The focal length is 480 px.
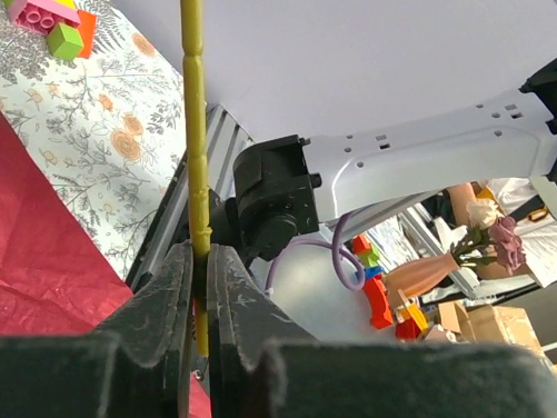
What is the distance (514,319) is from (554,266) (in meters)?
1.998

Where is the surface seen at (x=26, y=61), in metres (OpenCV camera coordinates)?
(-0.242, -0.142, 0.425)

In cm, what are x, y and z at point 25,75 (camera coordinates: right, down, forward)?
(-23.8, -12.6, 41.6)

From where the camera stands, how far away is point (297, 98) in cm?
72.7

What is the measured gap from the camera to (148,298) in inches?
3.71

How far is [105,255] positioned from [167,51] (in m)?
0.402

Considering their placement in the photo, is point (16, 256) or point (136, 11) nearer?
point (16, 256)

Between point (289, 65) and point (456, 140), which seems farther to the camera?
point (289, 65)

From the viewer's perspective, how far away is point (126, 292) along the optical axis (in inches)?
14.32

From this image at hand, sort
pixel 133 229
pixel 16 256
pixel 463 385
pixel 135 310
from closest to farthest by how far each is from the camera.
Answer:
pixel 463 385, pixel 135 310, pixel 16 256, pixel 133 229

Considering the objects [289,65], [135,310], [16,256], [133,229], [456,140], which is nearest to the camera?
[135,310]

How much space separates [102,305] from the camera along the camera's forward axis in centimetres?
34.8

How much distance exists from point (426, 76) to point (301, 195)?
15.61 inches

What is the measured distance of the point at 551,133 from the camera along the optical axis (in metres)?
0.390

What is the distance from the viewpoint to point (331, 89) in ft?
2.355

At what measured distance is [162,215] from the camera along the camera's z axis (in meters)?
0.483

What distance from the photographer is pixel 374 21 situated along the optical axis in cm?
66.0

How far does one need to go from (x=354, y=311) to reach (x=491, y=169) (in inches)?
14.46

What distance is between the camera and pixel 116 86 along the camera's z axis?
529 mm

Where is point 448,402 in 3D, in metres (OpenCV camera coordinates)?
(0.011, 0.012, 0.032)

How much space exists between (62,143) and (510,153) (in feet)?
1.240

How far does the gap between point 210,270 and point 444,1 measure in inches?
25.19

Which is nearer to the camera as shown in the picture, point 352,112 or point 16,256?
point 16,256
